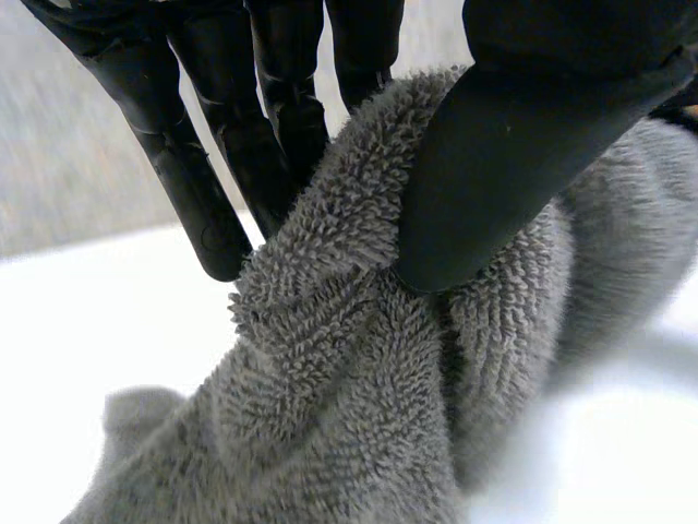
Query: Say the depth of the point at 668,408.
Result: 0.297 m
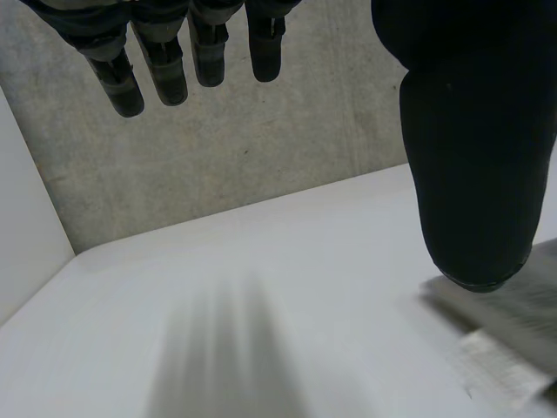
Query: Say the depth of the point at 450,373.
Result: 0.202 m
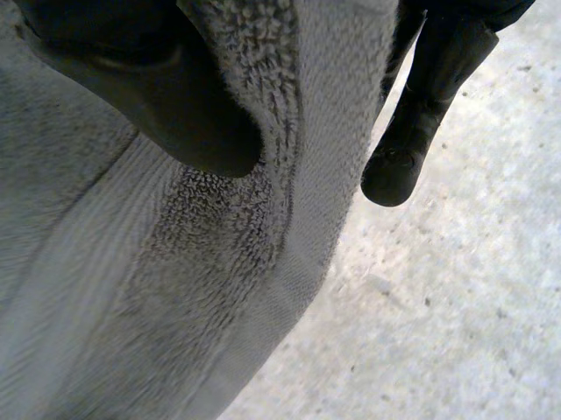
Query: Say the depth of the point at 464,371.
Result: 0.488 m
